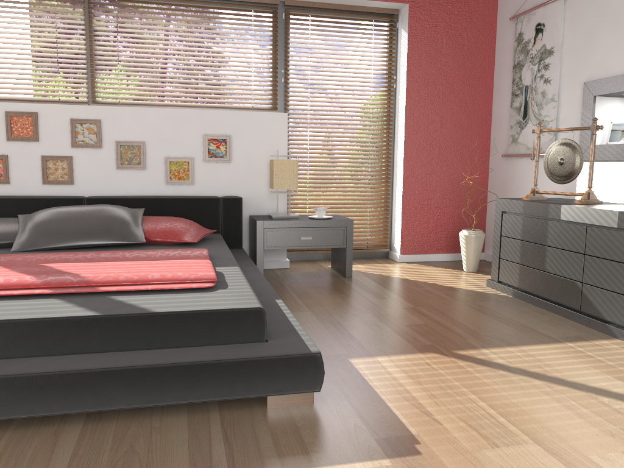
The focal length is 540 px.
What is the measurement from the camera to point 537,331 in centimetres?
270

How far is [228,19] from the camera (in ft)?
13.7

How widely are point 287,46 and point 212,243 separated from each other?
187cm

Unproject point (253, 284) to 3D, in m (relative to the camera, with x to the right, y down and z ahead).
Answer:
(-0.30, 0.26, 2.80)

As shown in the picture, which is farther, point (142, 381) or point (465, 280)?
point (465, 280)

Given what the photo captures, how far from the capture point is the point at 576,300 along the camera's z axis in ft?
9.47

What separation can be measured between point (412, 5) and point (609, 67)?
164cm

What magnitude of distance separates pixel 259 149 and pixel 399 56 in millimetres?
1478

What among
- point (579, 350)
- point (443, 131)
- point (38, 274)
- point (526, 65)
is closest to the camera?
point (38, 274)

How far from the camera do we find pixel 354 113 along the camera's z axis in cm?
458

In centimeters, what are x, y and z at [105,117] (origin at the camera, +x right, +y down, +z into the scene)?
(-146, -82, 382)

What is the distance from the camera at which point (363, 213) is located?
4.67m

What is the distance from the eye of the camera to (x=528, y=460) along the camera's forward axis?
1501 millimetres

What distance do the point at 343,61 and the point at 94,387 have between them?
3574 millimetres

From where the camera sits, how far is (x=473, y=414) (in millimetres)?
1779

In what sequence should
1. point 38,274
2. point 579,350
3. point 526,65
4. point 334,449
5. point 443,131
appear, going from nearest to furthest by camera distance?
point 334,449
point 38,274
point 579,350
point 526,65
point 443,131

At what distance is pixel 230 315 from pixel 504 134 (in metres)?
3.38

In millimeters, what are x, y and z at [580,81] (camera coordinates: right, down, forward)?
(1791, -1018, 3605)

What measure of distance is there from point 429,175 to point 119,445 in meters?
3.56

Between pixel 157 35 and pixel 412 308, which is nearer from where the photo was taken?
pixel 412 308

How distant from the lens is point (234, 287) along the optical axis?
220 cm

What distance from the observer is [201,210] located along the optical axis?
387cm

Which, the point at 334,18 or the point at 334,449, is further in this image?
the point at 334,18
